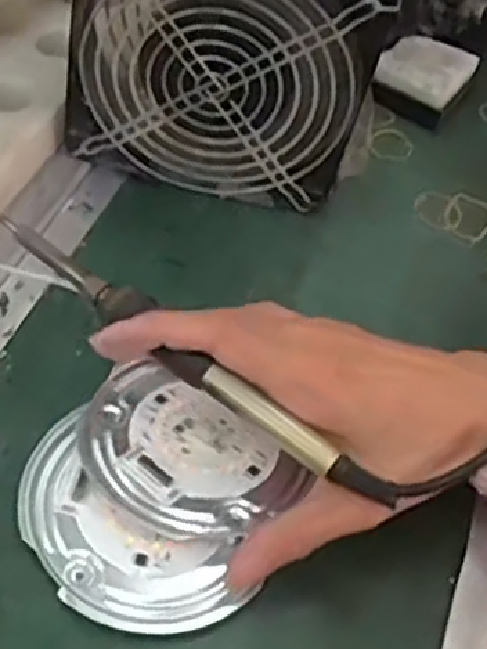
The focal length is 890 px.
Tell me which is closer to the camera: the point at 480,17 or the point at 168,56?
the point at 168,56

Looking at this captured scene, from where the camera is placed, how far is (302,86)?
438mm

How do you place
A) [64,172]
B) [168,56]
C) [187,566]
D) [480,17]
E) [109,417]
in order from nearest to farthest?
1. [187,566]
2. [109,417]
3. [168,56]
4. [64,172]
5. [480,17]

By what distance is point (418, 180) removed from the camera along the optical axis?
1.755ft

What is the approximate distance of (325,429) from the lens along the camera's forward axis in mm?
348

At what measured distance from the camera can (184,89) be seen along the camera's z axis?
44.7 cm

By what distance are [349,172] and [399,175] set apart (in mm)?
54

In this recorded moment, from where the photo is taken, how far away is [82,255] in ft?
1.532

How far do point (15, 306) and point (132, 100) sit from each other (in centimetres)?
12.4

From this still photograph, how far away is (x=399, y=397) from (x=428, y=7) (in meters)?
0.377

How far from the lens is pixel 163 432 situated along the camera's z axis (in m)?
0.386

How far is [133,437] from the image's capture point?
1.254 ft

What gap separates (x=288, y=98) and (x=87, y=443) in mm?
197

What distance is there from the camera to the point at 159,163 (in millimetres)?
487

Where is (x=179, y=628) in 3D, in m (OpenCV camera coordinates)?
(-0.024, 0.114, 0.340)

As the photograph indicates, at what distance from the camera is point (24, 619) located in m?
0.334

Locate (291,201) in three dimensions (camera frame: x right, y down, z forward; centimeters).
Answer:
(2.7, -6.9, 49.8)

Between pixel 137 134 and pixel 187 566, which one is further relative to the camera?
pixel 137 134

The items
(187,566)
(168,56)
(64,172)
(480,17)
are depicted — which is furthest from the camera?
(480,17)

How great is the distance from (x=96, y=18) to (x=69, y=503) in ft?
0.757

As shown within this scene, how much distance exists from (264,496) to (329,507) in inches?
1.47

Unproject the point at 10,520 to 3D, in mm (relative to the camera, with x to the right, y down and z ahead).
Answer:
(-93, 79, 357)
